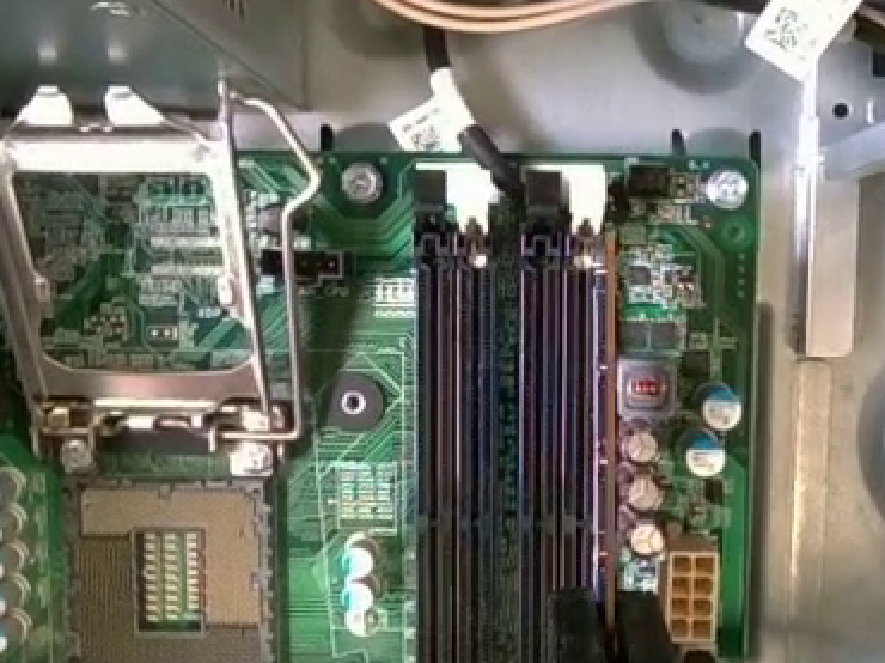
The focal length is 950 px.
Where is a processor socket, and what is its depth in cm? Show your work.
Position in the image: (168, 575)
Edges: (72, 581), (269, 581)
Span in the image = 269 - 72 = 197 px
Real span ≈ 4.0 cm
Depth = focal length · real span / span in the image = 950 · 4.0 / 197 = 19.3 cm
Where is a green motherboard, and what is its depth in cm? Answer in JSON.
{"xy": [374, 477], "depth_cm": 19.2}
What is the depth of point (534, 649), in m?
0.190
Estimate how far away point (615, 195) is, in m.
0.185
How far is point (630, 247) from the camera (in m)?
0.188
